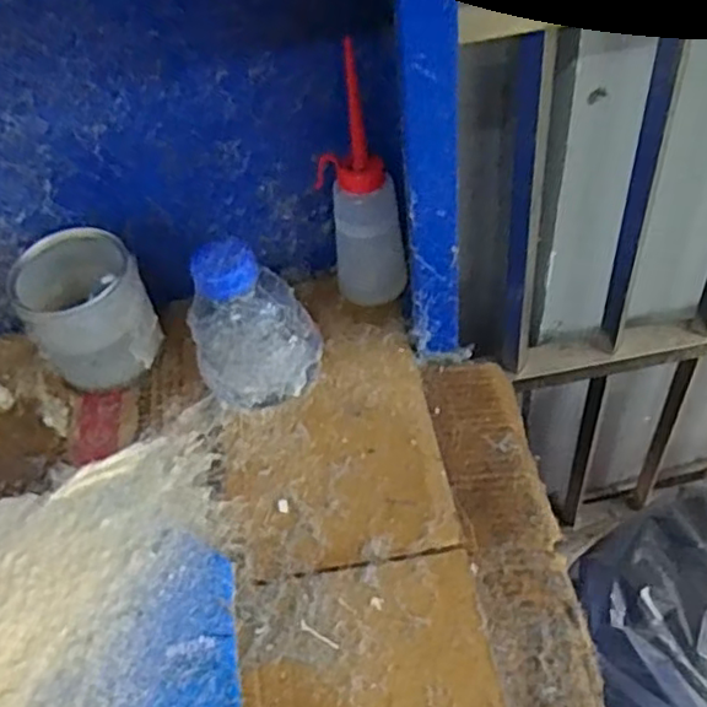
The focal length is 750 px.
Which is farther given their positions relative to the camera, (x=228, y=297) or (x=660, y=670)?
(x=660, y=670)

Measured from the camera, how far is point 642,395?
0.94 meters

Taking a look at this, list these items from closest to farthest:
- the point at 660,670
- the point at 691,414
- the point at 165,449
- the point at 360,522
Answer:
the point at 360,522 → the point at 165,449 → the point at 660,670 → the point at 691,414

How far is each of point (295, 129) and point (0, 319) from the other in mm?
278

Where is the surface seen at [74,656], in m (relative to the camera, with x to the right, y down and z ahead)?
(-0.154, 0.167, 0.416)

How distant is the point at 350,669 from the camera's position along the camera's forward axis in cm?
40.0

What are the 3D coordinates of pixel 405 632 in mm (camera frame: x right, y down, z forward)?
(28, 153, 411)

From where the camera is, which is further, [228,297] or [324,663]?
[228,297]

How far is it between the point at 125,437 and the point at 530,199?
1.190ft

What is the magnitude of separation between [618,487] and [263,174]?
2.481 ft

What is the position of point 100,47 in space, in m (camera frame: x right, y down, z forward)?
(-0.150, -0.181, 0.444)

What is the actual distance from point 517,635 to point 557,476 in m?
0.64

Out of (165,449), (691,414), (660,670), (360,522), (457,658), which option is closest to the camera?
(457,658)

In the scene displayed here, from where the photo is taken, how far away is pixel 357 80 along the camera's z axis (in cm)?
47.2

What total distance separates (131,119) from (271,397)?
0.662 feet

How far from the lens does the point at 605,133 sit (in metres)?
0.63

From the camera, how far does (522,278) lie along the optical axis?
2.221ft

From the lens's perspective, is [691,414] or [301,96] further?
[691,414]

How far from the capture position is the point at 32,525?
18.74 inches

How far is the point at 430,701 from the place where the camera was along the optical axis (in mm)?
386

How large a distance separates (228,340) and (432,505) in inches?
6.53

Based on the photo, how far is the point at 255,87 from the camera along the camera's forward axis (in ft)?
1.58

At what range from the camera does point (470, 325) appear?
3.039ft
